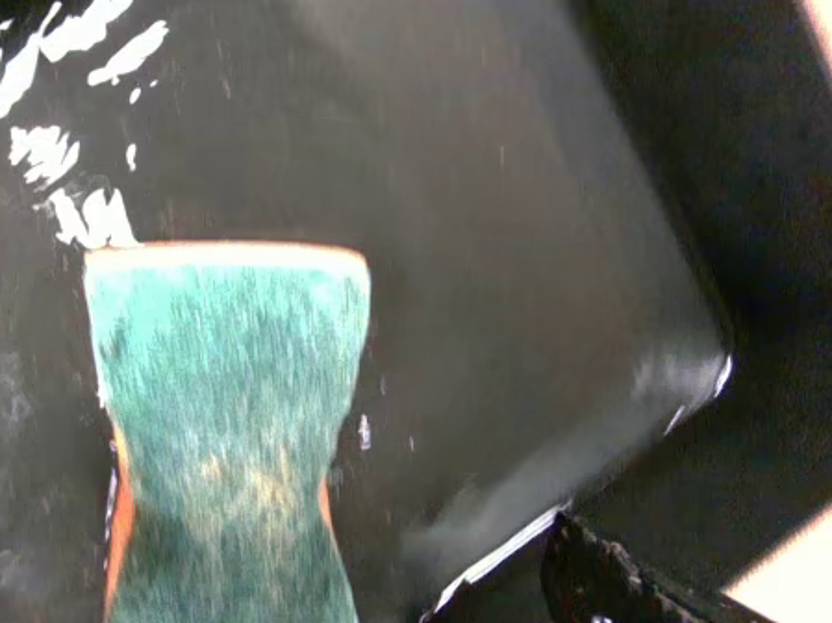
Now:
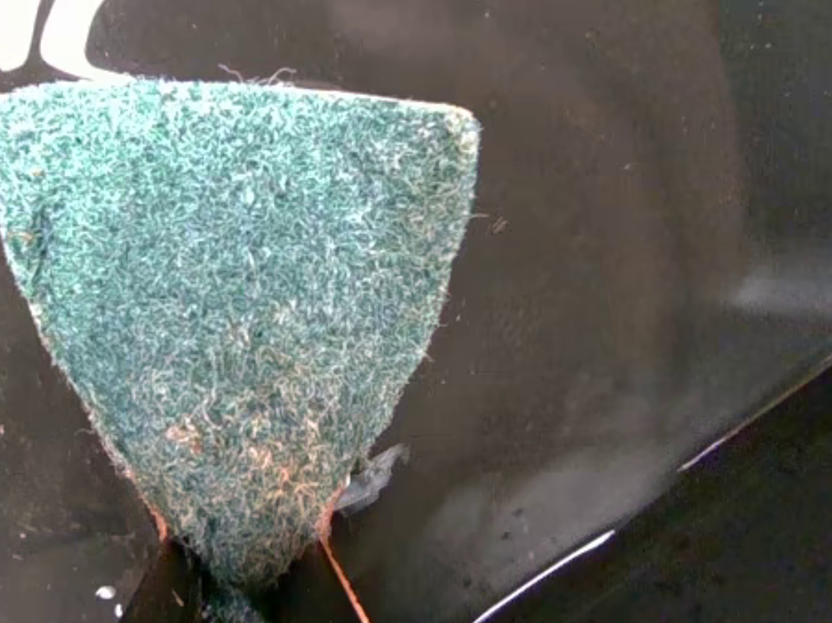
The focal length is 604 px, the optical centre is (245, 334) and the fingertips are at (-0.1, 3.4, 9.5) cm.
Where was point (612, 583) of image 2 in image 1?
[517, 591]
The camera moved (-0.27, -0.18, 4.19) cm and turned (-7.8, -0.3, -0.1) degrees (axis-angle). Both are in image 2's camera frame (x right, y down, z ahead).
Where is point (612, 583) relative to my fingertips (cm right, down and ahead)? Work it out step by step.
Same point in image 1: (517, 591)
Lens distortion: small
Without the rotation = (517, 591) rotated by (7.8, 0.3, 0.1) degrees = (508, 500)
Parallax in x = 508 − 612 = -104 px
Pixels from centre = 508 − 245 = 263 px
Depth = (focal length × move right − pixels from centre × move ahead) / parallax = (604 × (-0.27) − 263 × 4.19) / (-104) = (-163.08 − 1101.97) / (-104) = -1265.05 / (-104) = 12.2 cm
Right of the camera ≈ 7.6 cm
Down from the camera ≈ 5.1 cm
From the fingertips = (right, down, depth) − fingertips = (7.6, 5.1, 12.2) − (-0.1, 3.4, 9.5) = (7.7, 1.7, 2.7) cm
Between the fingers? no
